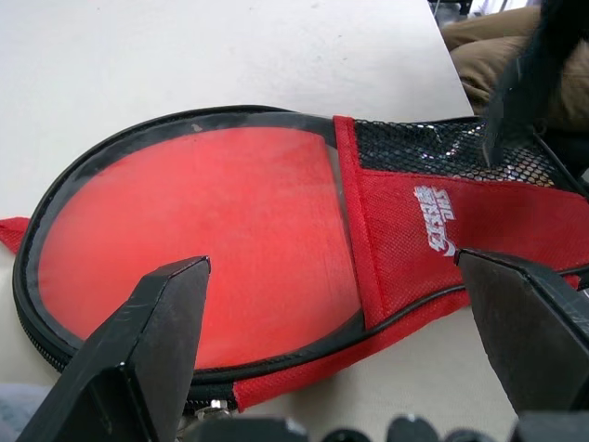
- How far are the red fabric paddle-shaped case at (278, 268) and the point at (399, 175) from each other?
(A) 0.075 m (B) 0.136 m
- (A)
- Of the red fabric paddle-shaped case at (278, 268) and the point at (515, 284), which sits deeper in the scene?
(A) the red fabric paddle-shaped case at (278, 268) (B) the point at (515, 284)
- (A)
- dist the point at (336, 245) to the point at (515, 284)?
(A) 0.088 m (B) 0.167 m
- (A)
